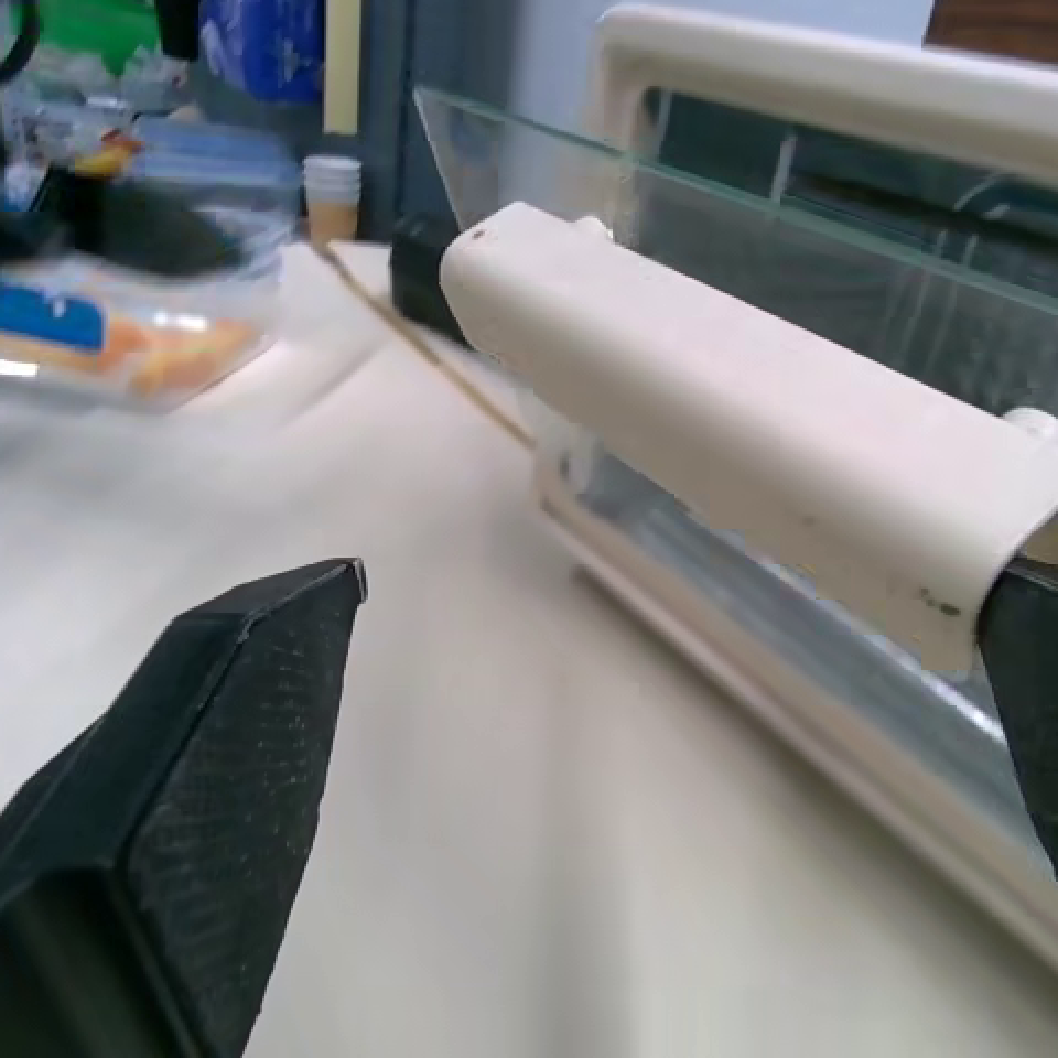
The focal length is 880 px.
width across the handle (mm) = 30
